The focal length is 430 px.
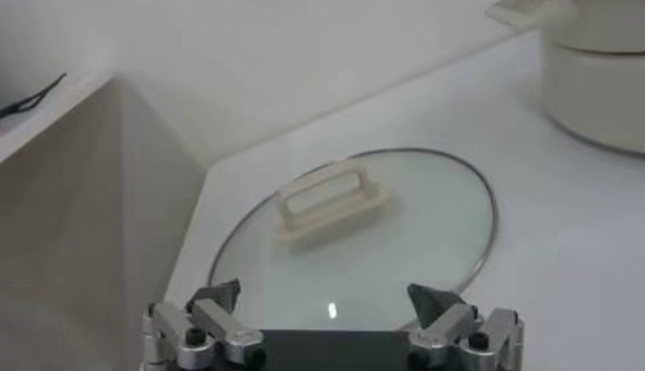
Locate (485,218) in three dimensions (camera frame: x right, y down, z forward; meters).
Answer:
(0.133, 0.027, 0.356)

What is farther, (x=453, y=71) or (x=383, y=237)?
(x=453, y=71)

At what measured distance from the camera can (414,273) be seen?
0.34 m

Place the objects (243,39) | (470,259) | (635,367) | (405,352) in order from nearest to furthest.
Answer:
1. (405,352)
2. (635,367)
3. (470,259)
4. (243,39)

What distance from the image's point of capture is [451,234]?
14.06 inches

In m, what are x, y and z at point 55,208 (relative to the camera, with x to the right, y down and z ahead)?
(-0.467, 0.040, 0.732)

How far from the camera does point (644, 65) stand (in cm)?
30.1

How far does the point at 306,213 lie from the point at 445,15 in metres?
0.40

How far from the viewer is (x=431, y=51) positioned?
0.65 metres

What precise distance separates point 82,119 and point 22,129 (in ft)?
0.82

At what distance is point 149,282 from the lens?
0.83 metres

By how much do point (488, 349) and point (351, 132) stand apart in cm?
46.4

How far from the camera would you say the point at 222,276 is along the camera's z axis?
429 mm

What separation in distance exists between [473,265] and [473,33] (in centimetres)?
44.3

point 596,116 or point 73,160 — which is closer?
point 596,116

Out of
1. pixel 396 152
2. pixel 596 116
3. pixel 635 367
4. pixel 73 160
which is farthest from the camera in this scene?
pixel 73 160

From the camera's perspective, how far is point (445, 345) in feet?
0.50

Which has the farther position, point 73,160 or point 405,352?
point 73,160

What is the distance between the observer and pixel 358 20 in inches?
24.43

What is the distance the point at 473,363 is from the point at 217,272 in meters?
0.34

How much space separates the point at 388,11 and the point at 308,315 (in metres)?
0.46

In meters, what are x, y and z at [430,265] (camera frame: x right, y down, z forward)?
(0.084, 0.063, 0.338)

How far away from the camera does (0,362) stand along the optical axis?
35.54 inches
